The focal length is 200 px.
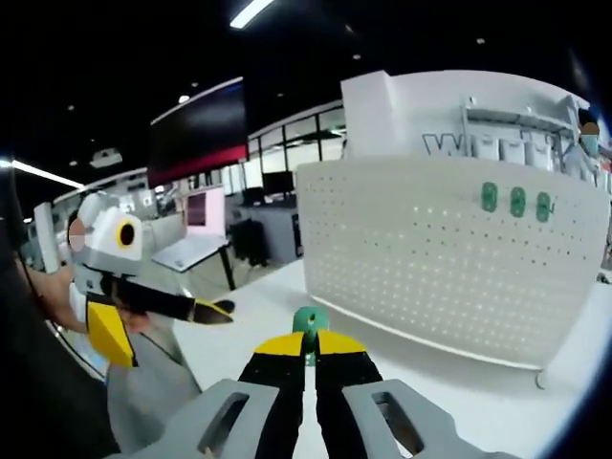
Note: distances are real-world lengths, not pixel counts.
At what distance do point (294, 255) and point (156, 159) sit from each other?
2.083m

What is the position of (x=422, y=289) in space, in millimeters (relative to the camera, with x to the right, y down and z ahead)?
(212, 98, 332)

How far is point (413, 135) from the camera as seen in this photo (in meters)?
2.237

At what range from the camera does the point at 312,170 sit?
0.448 meters

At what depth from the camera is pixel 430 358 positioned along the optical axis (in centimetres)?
30.3

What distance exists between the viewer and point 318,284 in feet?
1.786

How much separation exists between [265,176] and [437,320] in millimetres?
3101

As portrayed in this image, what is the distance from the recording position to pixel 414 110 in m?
2.087

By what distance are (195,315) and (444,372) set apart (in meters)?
0.426

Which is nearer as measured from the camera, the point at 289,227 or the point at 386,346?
the point at 386,346

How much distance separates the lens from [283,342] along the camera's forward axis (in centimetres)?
8.9

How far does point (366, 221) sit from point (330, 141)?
12.807 feet

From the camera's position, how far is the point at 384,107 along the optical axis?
217.0 centimetres

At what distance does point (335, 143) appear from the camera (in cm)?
372.5

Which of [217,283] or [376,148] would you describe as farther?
[376,148]

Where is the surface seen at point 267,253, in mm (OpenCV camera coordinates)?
(-617, 244, 2904)

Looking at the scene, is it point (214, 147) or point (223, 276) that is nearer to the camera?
point (214, 147)
